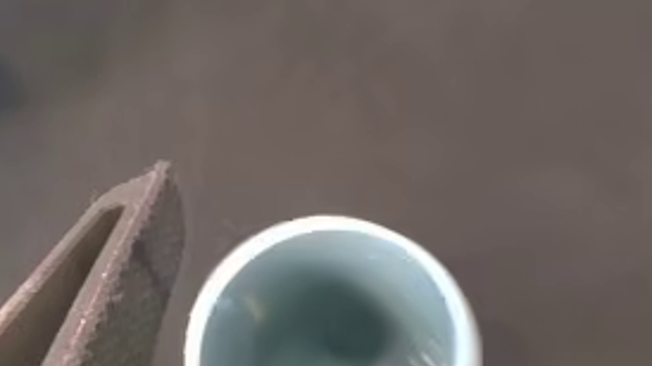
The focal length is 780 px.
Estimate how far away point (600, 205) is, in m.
0.319
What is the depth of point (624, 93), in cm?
33.6
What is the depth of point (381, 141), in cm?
32.5
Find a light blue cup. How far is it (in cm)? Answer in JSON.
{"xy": [329, 338], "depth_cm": 28.6}
